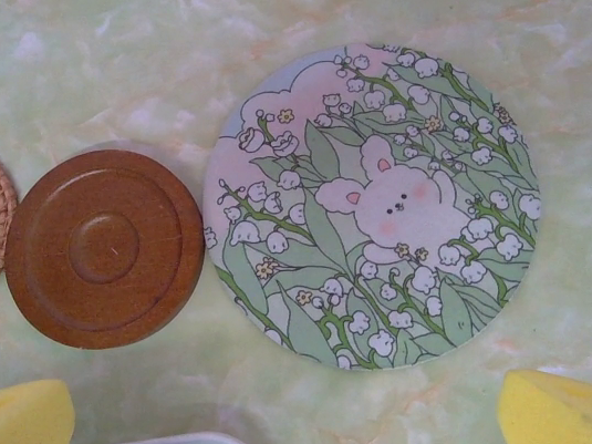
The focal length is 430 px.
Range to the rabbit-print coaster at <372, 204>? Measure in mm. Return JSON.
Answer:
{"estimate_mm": 234}
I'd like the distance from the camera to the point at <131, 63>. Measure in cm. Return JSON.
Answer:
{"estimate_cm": 26.1}
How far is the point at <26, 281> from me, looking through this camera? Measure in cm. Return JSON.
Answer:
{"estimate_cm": 22.5}
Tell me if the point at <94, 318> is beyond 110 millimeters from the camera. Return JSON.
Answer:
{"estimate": true}
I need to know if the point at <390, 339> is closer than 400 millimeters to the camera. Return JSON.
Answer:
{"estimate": true}
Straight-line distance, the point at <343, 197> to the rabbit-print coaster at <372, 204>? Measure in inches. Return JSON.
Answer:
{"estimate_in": 0.6}
